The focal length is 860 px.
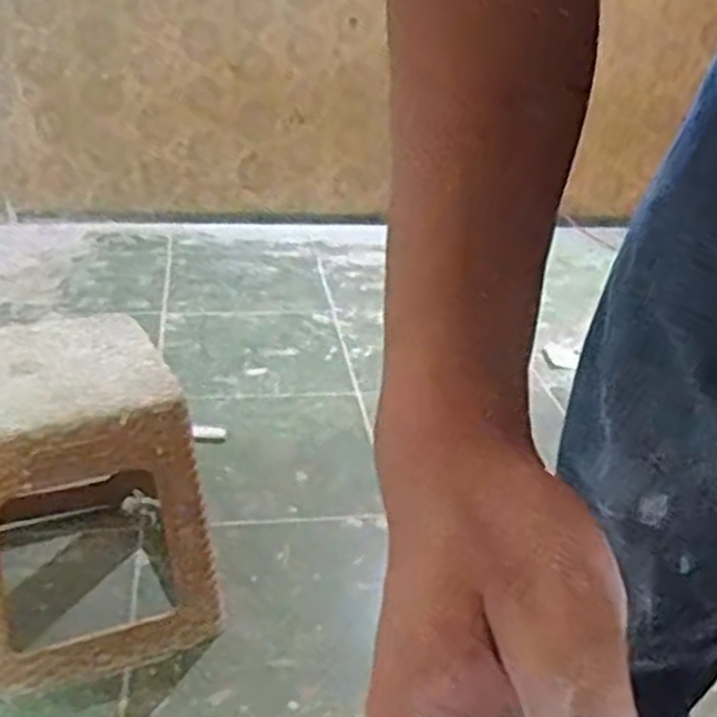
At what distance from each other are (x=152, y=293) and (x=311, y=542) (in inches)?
43.08

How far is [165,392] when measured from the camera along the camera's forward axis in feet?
3.37

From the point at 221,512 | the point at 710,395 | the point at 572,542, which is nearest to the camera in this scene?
the point at 572,542

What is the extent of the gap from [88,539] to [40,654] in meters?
0.29

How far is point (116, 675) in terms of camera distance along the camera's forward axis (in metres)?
1.09

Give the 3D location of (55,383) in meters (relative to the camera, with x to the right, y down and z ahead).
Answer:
(-0.367, 0.032, 1.047)

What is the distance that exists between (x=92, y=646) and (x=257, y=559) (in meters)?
0.29

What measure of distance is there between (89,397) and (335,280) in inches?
54.82

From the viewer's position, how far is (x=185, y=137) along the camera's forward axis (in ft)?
9.05

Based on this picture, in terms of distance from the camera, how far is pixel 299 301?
2.21 meters

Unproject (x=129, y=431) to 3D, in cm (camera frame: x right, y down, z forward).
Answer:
(-26.7, 8.6, 100.0)

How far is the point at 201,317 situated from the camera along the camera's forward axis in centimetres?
212.2

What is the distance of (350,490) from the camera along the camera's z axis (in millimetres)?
1484

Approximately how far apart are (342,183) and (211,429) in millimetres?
1235

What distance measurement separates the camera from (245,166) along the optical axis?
271.4cm

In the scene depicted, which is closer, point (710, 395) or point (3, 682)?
point (710, 395)

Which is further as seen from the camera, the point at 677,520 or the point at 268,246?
the point at 268,246

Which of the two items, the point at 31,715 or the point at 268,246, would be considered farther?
the point at 268,246

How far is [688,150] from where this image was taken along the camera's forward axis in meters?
0.45

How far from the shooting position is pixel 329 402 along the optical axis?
1785mm

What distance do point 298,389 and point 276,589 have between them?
63.0cm

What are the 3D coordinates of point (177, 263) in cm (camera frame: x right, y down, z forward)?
(-51.2, -26.8, 245.8)

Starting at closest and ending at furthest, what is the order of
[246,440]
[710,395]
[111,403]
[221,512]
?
1. [710,395]
2. [111,403]
3. [221,512]
4. [246,440]
